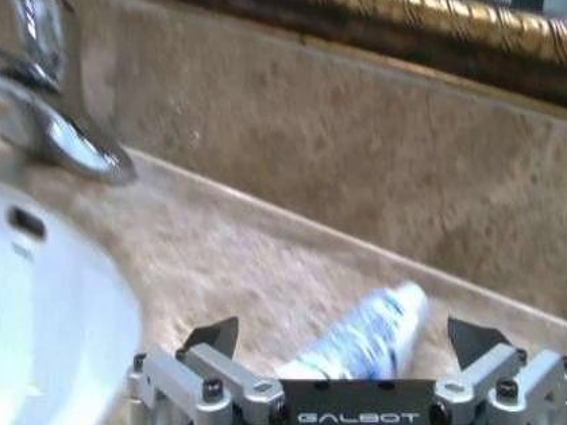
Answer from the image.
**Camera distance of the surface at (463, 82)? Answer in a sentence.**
The surface at (463, 82) appears at a camera distance of 0.352 metres.

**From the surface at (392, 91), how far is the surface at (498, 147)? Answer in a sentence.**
From the surface at (392, 91) to the surface at (498, 147) it is 0.096 metres.

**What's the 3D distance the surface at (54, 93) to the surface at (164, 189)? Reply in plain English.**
Straight-line distance, the surface at (54, 93) to the surface at (164, 189): 0.111 metres.

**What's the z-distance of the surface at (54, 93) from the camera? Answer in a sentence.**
In this image, the depth of the surface at (54, 93) is roughly 0.401 metres.

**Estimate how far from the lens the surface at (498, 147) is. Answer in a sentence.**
Along the camera's viewing axis, the surface at (498, 147) is 0.349 metres out.

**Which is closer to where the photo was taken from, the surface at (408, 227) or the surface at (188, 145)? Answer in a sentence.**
Of the surface at (408, 227) and the surface at (188, 145), nearest the camera position is the surface at (408, 227).

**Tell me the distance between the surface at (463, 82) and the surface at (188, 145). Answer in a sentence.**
From the surface at (463, 82) to the surface at (188, 145) it is 0.275 metres.

